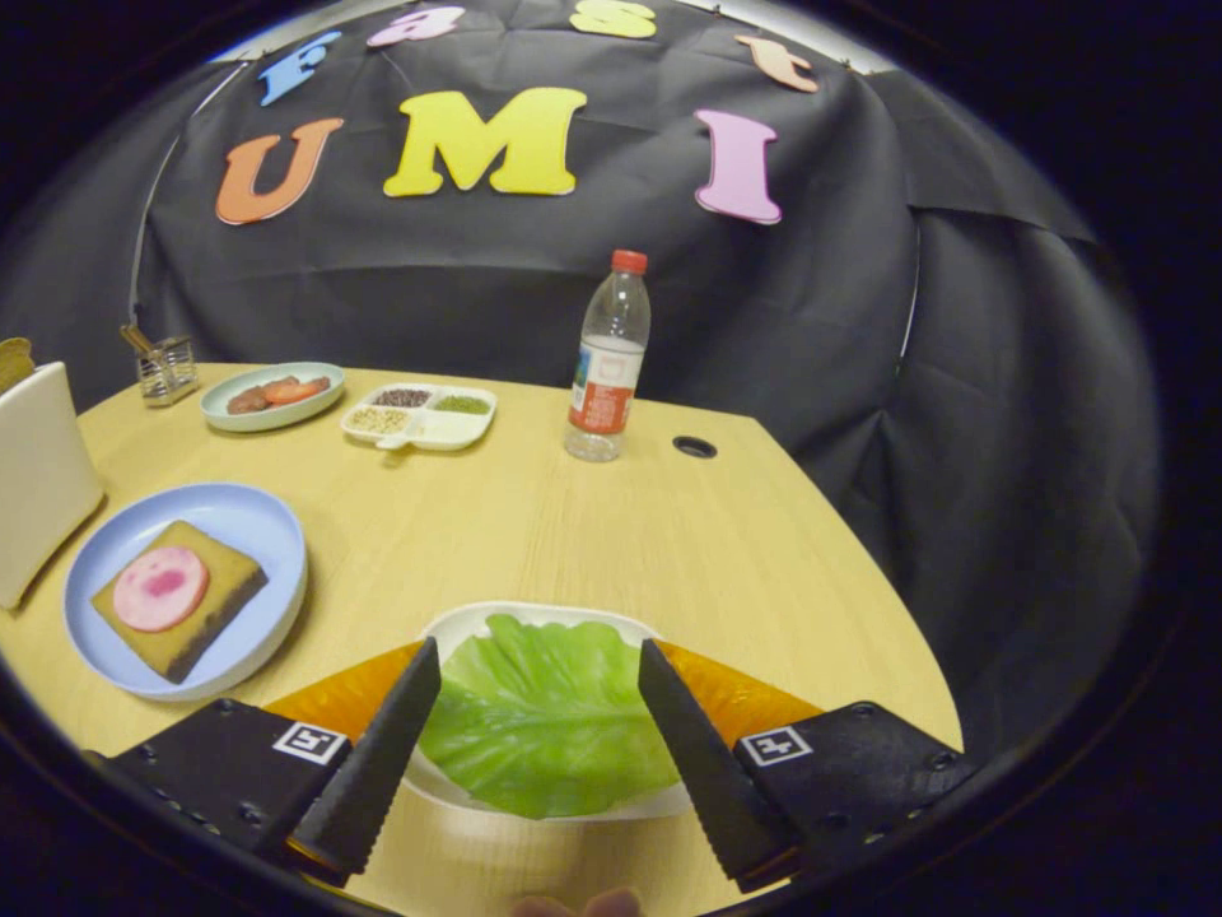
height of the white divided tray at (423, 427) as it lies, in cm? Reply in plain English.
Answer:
I'd say 2.1 centimeters.
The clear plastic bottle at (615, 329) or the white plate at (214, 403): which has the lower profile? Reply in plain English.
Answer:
It's the white plate.
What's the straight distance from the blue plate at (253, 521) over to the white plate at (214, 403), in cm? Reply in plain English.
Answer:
Just about 33.5 centimeters.
